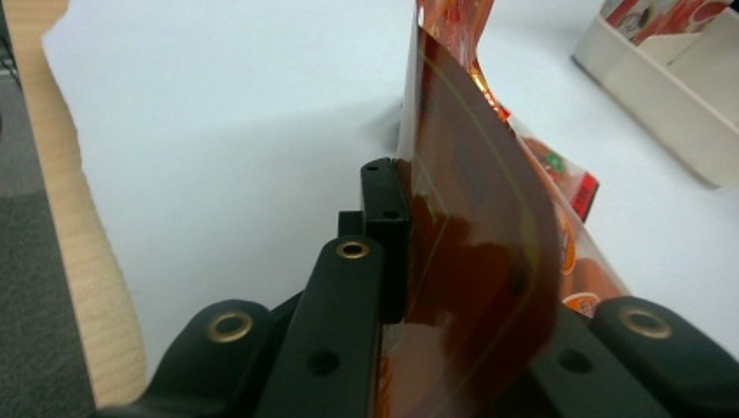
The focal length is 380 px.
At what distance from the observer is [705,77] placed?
439mm

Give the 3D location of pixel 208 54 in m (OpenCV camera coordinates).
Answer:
(-0.110, -0.106, 0.257)

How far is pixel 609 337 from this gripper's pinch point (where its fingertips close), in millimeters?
64

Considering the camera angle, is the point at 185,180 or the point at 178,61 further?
the point at 178,61

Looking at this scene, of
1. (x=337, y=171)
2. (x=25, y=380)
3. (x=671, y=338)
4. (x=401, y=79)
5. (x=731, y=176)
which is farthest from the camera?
(x=25, y=380)

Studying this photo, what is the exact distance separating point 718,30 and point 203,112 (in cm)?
54.9

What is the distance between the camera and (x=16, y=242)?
858mm

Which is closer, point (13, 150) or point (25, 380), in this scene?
point (25, 380)

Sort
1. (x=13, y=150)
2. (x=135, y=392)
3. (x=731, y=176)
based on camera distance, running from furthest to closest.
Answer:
(x=13, y=150) > (x=731, y=176) > (x=135, y=392)

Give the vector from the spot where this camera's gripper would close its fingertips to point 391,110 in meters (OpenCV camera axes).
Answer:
(0.012, -0.070, 0.177)

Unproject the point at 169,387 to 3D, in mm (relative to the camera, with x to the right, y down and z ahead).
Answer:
(-27, 24, 50)

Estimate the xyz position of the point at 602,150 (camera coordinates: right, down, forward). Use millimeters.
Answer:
(215, -54, 347)

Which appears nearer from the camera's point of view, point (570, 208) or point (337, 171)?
point (337, 171)

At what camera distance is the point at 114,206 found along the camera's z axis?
0.18 m

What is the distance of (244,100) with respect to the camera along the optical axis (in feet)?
0.80

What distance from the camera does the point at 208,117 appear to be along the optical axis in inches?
8.89

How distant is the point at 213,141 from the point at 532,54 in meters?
0.36

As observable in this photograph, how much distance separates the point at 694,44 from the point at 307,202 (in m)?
0.51

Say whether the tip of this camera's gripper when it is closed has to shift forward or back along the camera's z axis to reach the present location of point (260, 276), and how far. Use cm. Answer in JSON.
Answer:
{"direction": "forward", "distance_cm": 7.2}

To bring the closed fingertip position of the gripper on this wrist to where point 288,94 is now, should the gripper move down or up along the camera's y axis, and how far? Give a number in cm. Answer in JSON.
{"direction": "up", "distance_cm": 7.4}

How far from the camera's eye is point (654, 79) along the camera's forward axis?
0.37 metres

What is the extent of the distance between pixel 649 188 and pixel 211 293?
364 mm

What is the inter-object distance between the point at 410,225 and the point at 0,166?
126.5 centimetres

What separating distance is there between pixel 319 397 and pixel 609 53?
0.48 metres

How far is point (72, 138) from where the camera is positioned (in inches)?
8.15

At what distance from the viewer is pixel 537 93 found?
37.2 centimetres

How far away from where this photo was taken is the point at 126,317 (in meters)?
0.17
